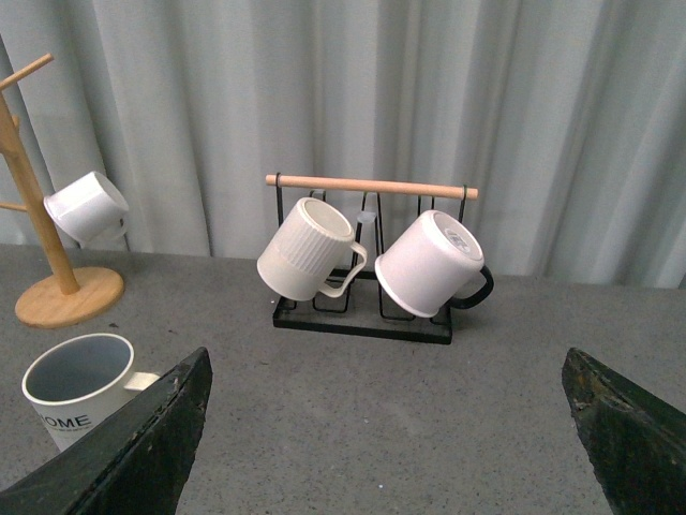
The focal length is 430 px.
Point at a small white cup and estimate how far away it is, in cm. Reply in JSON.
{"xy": [434, 258], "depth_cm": 43.7}
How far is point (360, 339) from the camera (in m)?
0.533
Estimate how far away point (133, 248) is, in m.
0.717
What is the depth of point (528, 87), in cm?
56.3
